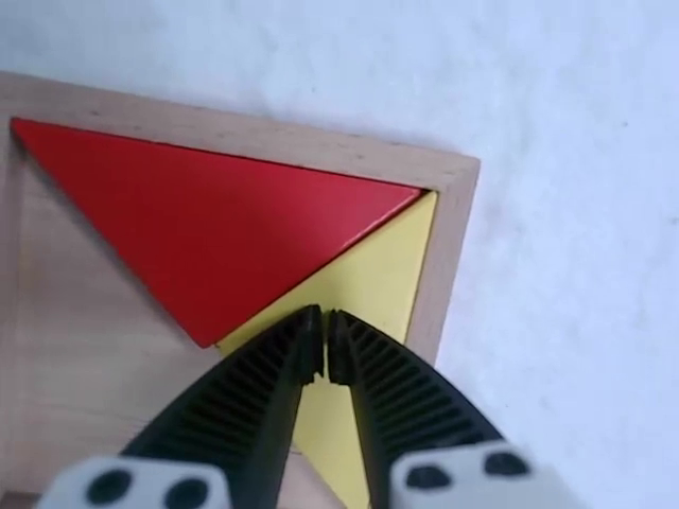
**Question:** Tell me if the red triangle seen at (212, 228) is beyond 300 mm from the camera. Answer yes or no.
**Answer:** No.

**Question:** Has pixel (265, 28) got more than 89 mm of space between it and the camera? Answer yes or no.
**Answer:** Yes.

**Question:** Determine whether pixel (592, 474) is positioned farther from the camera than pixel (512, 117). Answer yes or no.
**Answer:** Yes.

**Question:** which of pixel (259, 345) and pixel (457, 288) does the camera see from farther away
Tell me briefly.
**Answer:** It's pixel (457, 288).

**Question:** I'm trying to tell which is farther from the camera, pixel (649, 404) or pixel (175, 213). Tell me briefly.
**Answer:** Probably pixel (649, 404).

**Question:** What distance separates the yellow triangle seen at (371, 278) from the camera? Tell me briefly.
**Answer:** 129 mm from the camera.

